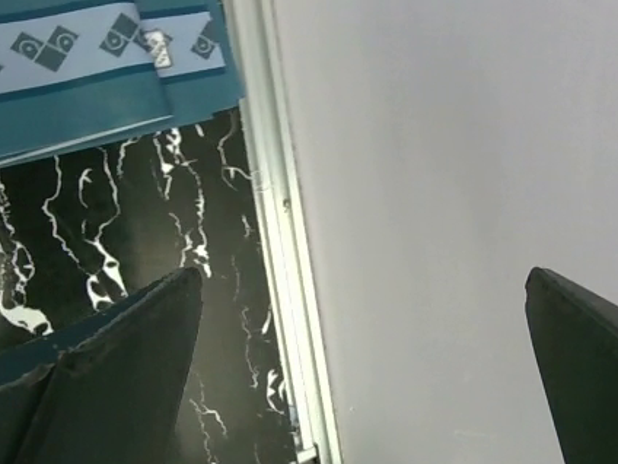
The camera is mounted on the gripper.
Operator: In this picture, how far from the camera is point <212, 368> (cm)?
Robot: Approx. 47.4 cm
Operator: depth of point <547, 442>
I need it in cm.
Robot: Approx. 33.5 cm
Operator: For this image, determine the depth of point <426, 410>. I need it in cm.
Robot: Approx. 43.9 cm
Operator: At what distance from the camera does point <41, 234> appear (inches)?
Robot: Approx. 16.4 in
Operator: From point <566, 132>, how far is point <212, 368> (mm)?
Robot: Approx. 328 mm
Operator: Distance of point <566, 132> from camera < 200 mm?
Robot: No
